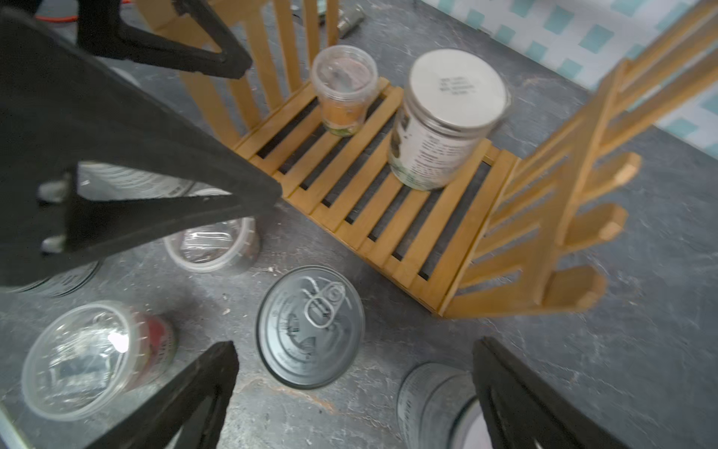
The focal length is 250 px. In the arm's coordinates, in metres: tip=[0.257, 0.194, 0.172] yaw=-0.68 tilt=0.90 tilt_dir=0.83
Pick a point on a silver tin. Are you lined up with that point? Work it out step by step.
Silver tin: pixel (310, 321)
Spot straight below the gripper: (346, 353)
Gap right in the image ≈ -0.026 m
Gap up in the image ≈ 0.019 m
Image right, in the arm's axes = (cos(yaw), sin(yaw)) = (cos(-0.68), sin(-0.68)) = (0.778, -0.629)
Image up, in the arm's axes = (-sin(yaw), cos(yaw)) = (0.629, 0.778)
Move = gap right × image right + gap up × image up = -0.026 × (0.778, -0.629) + 0.019 × (0.629, 0.778) = (-0.008, 0.031) m
New position = tip + move = (0.257, 0.194) + (-0.008, 0.031) = (0.249, 0.225) m
Length of the move = √((-0.008)² + 0.031²) = 0.032 m
Lined up (within 0.02 m)? 0.032 ≥ 0.02, so no
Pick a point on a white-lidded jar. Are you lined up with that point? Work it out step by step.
White-lidded jar: pixel (457, 97)
Spot straight below the gripper: (346, 353)
Gap right in the image ≈ 0.088 m
Gap up in the image ≈ 0.181 m
Image right, in the arm's axes = (cos(yaw), sin(yaw)) = (cos(-0.68), sin(-0.68)) = (0.778, -0.629)
Image up, in the arm's axes = (-sin(yaw), cos(yaw)) = (0.629, 0.778)
Move = gap right × image right + gap up × image up = 0.088 × (0.778, -0.629) + 0.181 × (0.629, 0.778) = (0.182, 0.085) m
New position = tip + move = (0.257, 0.194) + (0.182, 0.085) = (0.439, 0.279) m
Length of the move = √(0.182² + 0.085²) = 0.201 m
Lined up (within 0.02 m)? 0.201 ≥ 0.02, so no
